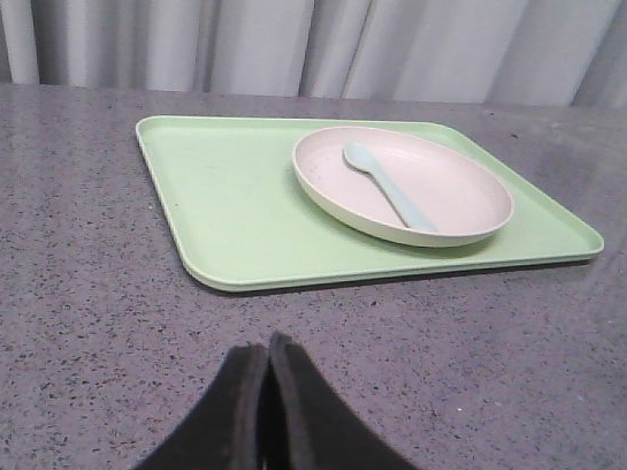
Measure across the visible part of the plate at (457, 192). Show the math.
Real size ≈ 19.2 cm
Edge pixels: (292, 155), (508, 220)
Size in the image = √((508 - 292)² + (220 - 155)²) = 226 px
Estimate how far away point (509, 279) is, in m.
0.445
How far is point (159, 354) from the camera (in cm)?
32.2
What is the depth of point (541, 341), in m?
0.388
